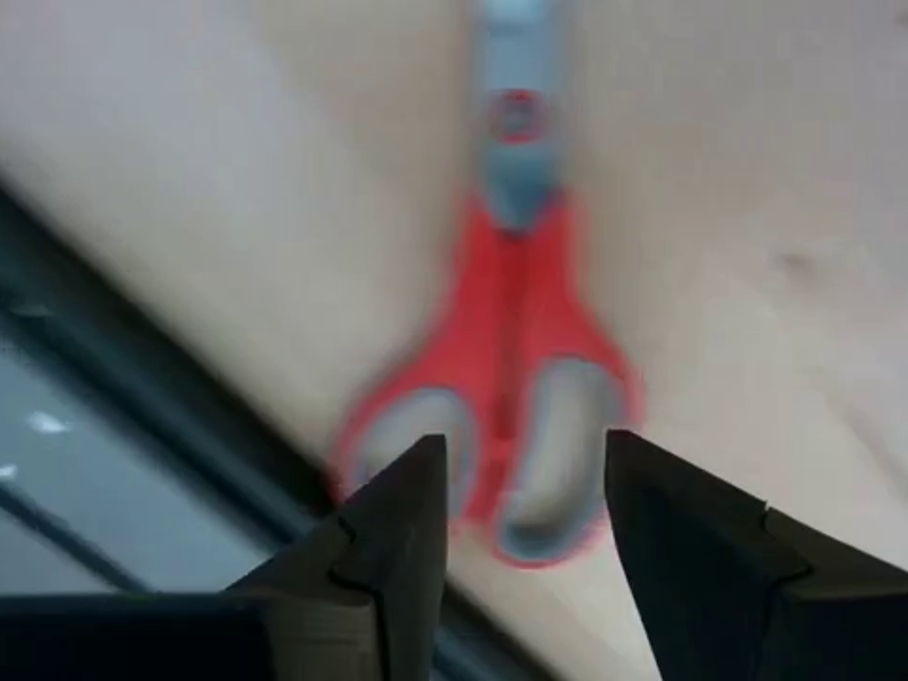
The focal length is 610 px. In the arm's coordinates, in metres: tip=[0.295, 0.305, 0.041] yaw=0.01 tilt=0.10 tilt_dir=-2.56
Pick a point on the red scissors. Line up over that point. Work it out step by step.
Red scissors: at (517, 341)
Where the gripper would land: (521, 361)
Error right in the picture ≈ -0.001 m
Error up in the picture ≈ 0.006 m
Picture right, in the arm's axes = (cos(yaw), sin(yaw)) = (cos(0.01), sin(0.01)) = (1.000, 0.010)
Picture up, in the arm's axes = (-sin(yaw), cos(yaw)) = (-0.010, 1.000)
Move = error right × picture right + error up × picture up = -0.001 × (1.000, 0.010) + 0.006 × (-0.010, 1.000) = (-0.001, 0.006) m
Goal = tip + move = (0.295, 0.305) + (-0.001, 0.006) = (0.294, 0.311) m
Length of the move = √((-0.001)² + 0.006²) = 0.006 m
Lined up already (within 0.02 m)? 0.006 < 0.02, so yes
